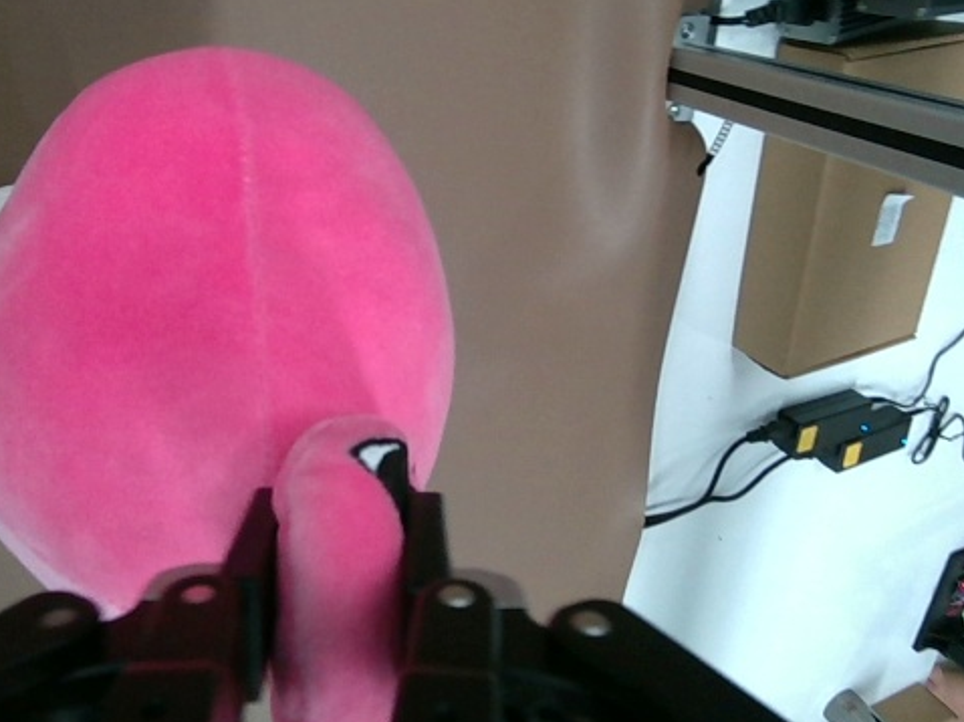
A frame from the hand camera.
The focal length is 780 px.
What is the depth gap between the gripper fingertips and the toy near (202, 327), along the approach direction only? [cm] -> That'd be 1.5 cm.
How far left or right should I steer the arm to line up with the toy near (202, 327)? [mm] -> Looks like 33 mm to the left.
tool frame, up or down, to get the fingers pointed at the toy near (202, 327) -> The gripper should go up.
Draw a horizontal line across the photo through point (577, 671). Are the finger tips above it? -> Yes.
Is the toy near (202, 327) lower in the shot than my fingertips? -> No.
